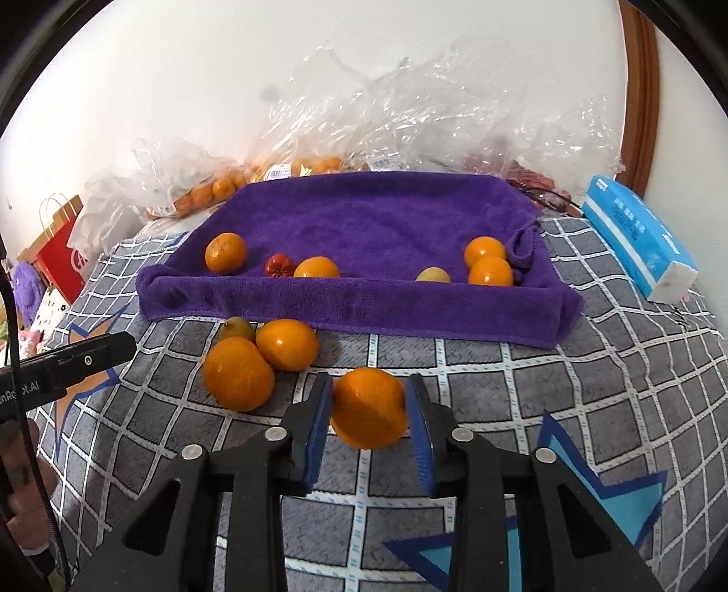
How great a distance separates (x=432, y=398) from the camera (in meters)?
0.149

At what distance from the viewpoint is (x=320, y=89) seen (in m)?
0.309

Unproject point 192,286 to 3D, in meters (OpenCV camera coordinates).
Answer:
(-0.139, -0.019, 0.190)

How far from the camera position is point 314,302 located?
6.92 inches

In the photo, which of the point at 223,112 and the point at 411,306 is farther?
the point at 223,112

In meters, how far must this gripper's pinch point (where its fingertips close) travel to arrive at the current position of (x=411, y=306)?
0.059

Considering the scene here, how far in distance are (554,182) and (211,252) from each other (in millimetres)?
430

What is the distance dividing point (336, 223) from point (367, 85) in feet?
0.807

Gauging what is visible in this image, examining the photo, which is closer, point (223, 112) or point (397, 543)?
point (397, 543)

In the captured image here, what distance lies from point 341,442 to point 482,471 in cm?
9.1

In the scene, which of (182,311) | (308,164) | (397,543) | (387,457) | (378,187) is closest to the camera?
(397,543)

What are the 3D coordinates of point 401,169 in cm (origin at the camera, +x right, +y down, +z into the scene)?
(4.0, -17.9, 32.4)

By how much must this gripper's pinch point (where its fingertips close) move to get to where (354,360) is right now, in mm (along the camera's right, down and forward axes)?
(-10, -5, 44)

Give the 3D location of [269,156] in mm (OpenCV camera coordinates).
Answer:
(-157, -242, 375)

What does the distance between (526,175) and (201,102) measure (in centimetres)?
58.2

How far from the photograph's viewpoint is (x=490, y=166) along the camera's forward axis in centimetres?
29.7

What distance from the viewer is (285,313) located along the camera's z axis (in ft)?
0.601

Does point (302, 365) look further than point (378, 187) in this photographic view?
No

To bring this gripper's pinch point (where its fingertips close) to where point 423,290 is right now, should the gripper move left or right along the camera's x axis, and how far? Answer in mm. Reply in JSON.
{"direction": "right", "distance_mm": 31}

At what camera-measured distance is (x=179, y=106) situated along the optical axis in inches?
13.96

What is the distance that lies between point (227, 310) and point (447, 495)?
19.3cm

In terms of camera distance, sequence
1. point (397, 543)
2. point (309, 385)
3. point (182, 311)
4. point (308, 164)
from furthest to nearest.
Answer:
point (308, 164)
point (182, 311)
point (309, 385)
point (397, 543)

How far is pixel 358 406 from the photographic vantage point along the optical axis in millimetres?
100

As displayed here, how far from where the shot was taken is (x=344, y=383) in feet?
0.353

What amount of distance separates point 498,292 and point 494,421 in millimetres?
75

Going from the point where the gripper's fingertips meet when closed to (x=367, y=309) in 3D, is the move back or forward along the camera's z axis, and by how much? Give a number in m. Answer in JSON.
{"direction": "forward", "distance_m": 0.044}

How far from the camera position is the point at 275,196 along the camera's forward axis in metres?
0.325
